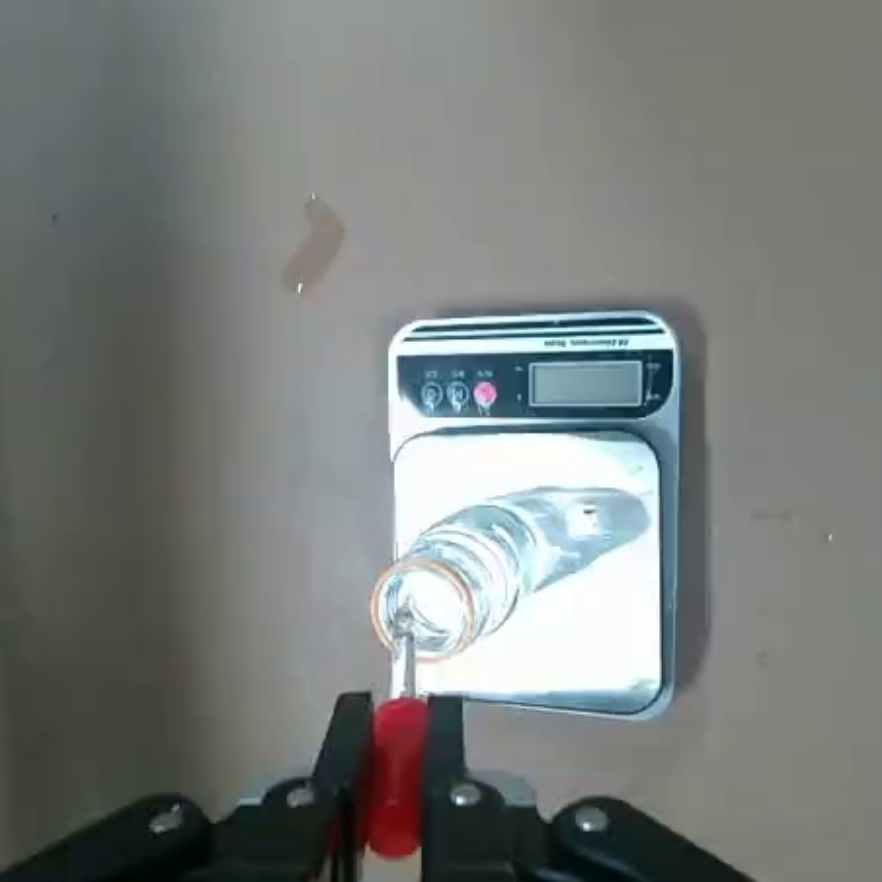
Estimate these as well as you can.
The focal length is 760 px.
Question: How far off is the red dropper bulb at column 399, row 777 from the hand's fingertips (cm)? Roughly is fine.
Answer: The gap from the gripper tips to the red dropper bulb at column 399, row 777 is around 2 centimetres.

